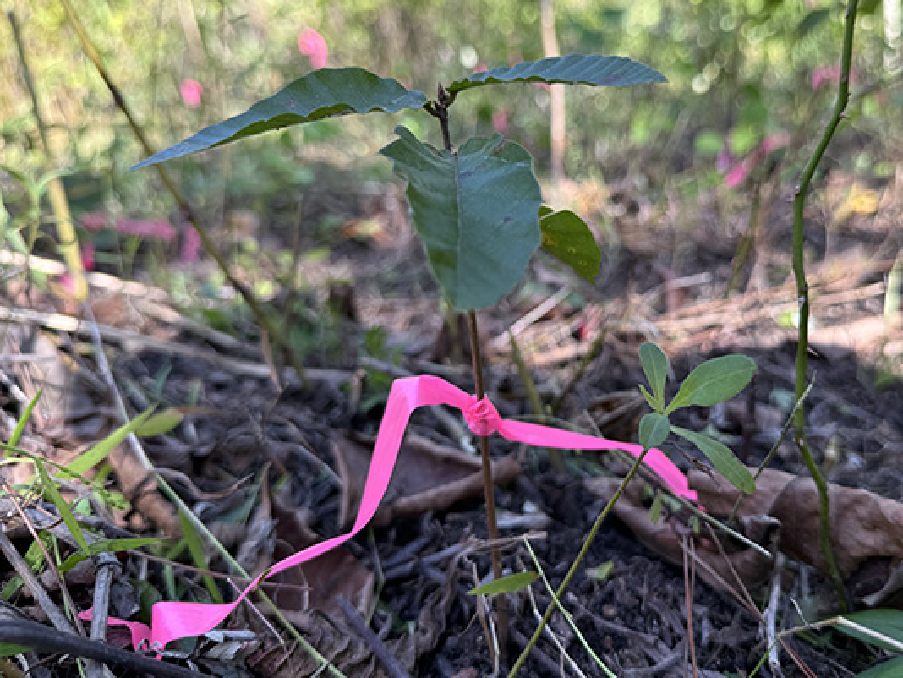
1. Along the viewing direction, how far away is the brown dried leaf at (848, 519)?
Looks like 15 in.
